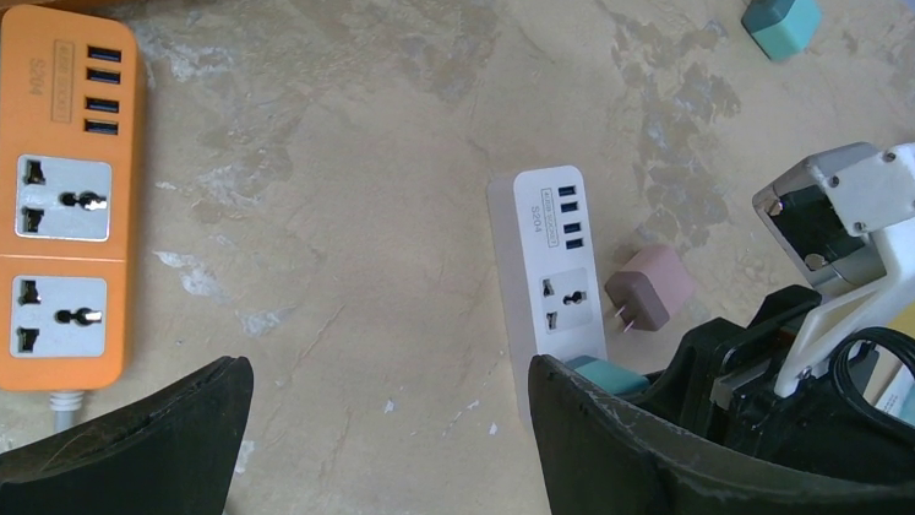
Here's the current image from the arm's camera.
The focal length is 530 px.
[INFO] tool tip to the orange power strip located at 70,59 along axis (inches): 5.2
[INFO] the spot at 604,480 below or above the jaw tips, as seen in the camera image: below
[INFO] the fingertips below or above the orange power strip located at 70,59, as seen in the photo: below
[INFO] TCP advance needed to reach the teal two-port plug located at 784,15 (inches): 12.4
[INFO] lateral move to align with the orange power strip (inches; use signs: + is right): -5.4
